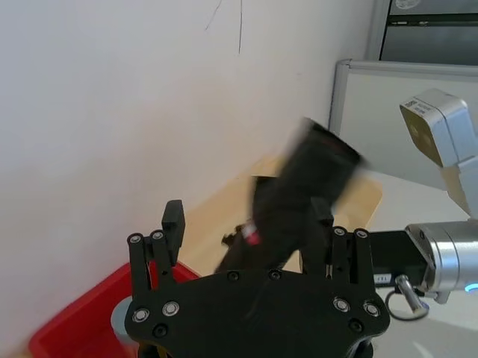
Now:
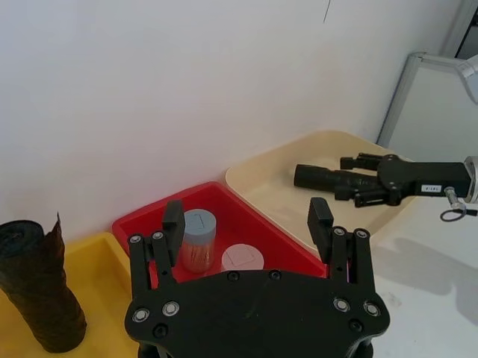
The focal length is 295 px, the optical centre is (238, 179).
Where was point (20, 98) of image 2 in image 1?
out of view
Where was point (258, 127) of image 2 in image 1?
[192, 176]
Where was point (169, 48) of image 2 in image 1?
[52, 124]
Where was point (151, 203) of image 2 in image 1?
[79, 297]
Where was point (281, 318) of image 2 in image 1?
on the gripper
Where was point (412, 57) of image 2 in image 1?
[340, 66]
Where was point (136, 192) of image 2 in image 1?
[52, 294]
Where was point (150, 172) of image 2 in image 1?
[67, 266]
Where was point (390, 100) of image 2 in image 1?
[330, 108]
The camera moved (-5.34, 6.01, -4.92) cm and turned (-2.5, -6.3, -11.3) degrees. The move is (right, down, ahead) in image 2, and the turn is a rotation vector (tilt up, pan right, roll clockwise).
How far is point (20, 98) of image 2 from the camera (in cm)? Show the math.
In image 1: out of view, so can't triangulate
Estimated depth ~ 27.1 cm
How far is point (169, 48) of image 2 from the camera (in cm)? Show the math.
In image 1: (52, 124)
Lens distortion: small
Without the rotation = (52, 124) rotated by (2.5, 6.3, 11.3) degrees = (107, 83)
Shift in x = 107 - 169 = -62 px
Pixels from centre = 107 - 238 = -131 px
Depth = (focal length * move right - pixels from centre * move ahead) / shift = (295 * (-5.34) - (-131) * (-4.92)) / (-62) = (-1575.3 - 644.52) / (-62) = -2219.82 / (-62) = 35.8 cm
